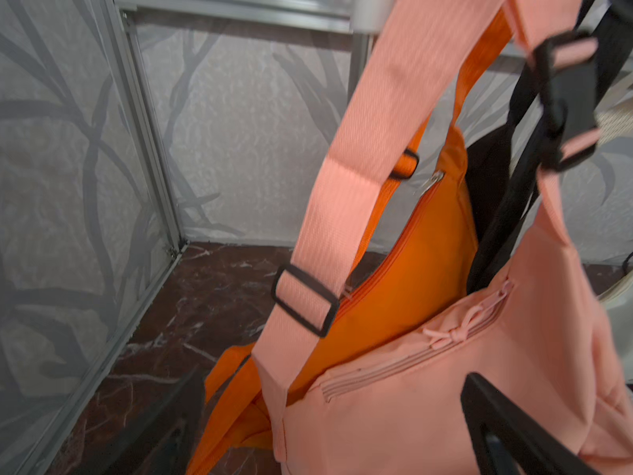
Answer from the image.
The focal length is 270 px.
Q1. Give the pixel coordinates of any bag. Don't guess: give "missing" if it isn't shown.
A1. x=448, y=391

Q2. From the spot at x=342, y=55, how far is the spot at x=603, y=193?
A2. approximately 64.3 centimeters

